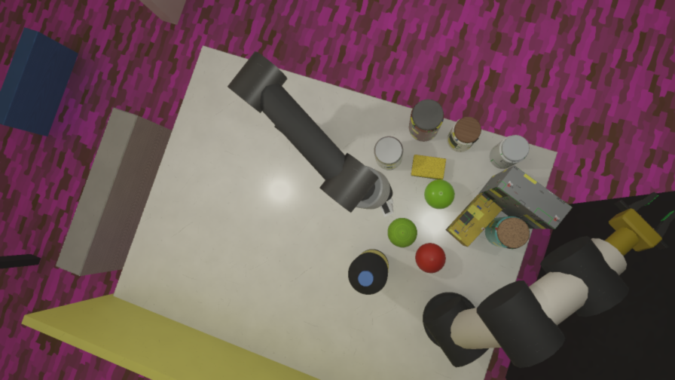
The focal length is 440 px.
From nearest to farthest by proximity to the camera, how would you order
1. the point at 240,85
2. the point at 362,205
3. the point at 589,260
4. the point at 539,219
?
the point at 240,85 < the point at 362,205 < the point at 589,260 < the point at 539,219

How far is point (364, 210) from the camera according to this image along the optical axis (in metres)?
1.217

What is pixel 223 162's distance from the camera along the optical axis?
1.278 m

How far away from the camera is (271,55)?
2223 millimetres

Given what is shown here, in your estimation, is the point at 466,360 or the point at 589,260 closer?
the point at 589,260

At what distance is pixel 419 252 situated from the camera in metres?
1.132

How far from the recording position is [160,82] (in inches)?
89.98

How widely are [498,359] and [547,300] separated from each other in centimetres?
132.2

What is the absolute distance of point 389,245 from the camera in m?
1.201

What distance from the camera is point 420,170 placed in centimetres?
117.7

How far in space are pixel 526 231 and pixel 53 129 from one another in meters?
2.380

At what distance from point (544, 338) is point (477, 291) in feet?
1.242

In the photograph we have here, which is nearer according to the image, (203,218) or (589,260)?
(589,260)

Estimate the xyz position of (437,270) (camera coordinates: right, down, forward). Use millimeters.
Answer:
(254, 204, 1125)

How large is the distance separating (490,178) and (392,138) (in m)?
0.296

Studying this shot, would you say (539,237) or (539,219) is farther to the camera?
(539,237)

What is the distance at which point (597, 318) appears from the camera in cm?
136.6

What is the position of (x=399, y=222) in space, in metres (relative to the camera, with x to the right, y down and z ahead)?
(0.161, 0.083, 1.141)

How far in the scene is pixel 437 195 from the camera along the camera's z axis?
1126mm

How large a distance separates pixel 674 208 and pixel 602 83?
1055 mm

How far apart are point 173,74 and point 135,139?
602 mm

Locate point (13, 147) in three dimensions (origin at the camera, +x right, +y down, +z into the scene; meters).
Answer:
(-1.733, -0.227, 2.360)

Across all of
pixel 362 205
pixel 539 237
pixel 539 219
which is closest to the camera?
pixel 362 205
